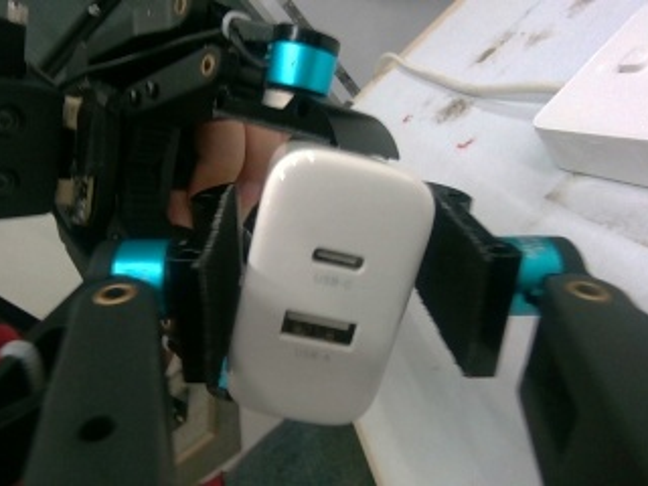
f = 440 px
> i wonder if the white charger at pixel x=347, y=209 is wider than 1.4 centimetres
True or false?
true
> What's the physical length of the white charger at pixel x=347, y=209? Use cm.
I'd say 5.5 centimetres.
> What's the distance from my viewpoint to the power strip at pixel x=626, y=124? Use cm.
Approximately 17.5 centimetres.
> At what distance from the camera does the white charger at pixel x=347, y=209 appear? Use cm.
The camera is 8.6 centimetres from the white charger at pixel x=347, y=209.
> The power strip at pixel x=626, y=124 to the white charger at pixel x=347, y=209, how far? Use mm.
Best guess: 159 millimetres.
